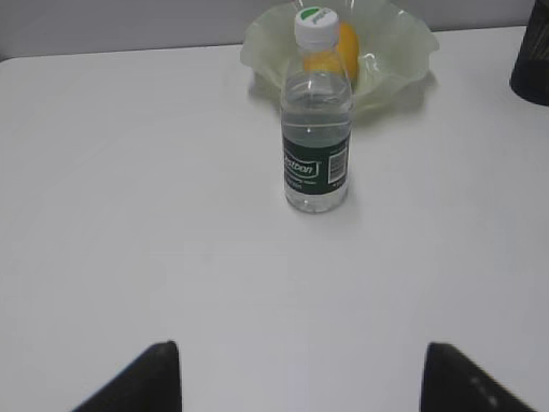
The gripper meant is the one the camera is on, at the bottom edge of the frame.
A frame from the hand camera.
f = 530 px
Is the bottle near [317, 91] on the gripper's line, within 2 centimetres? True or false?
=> false
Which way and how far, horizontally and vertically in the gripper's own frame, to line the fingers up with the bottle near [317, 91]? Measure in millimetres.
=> right 18; up 35
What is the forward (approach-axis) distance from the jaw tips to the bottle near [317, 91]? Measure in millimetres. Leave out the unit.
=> 319
